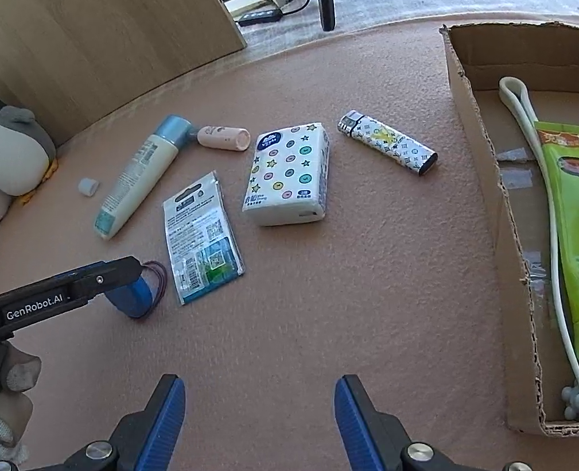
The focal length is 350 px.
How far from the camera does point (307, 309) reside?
220 mm

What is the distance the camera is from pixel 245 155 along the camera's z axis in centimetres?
31.1

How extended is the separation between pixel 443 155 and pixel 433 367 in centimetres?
14.8

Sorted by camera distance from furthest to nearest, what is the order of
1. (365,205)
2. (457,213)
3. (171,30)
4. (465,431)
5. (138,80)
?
(138,80)
(171,30)
(365,205)
(457,213)
(465,431)

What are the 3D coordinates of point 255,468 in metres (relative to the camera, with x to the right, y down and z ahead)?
(-0.019, 0.139, 0.179)

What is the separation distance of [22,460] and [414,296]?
277 millimetres

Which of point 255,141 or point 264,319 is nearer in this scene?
point 264,319

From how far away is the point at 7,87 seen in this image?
428 millimetres

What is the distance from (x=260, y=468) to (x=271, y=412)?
0.121 ft

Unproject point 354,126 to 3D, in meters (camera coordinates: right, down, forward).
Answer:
(0.051, -0.086, 0.266)

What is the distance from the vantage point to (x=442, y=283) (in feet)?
0.645

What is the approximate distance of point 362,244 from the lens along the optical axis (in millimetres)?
228

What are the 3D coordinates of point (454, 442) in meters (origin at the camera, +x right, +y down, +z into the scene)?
(0.091, 0.105, 0.150)

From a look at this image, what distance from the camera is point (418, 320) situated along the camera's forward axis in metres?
0.192

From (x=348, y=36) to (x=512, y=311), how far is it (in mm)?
332

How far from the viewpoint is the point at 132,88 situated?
18.29 inches

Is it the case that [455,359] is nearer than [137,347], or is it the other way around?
[455,359]

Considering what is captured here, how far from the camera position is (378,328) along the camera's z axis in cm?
19.8

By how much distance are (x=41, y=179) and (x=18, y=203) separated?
9.7cm

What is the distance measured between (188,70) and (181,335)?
14.74 inches

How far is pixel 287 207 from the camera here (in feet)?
0.761

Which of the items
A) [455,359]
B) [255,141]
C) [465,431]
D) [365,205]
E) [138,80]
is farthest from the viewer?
[138,80]

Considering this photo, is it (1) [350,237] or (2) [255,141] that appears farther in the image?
(2) [255,141]
